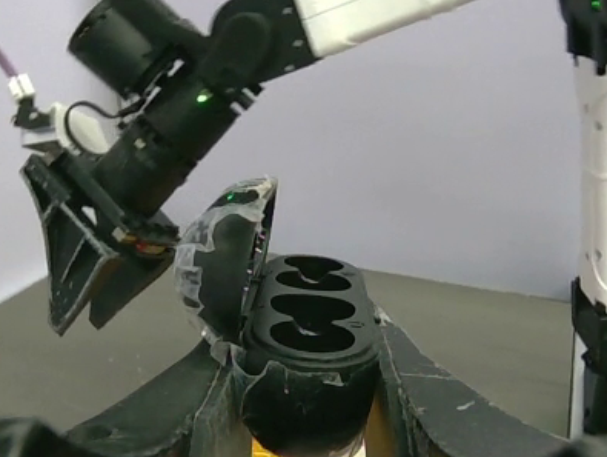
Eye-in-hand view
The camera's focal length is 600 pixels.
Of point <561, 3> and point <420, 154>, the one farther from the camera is point <420, 154>.
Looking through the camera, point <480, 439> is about 0.070 meters away.
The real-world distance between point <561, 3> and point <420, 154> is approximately 0.426 meters.
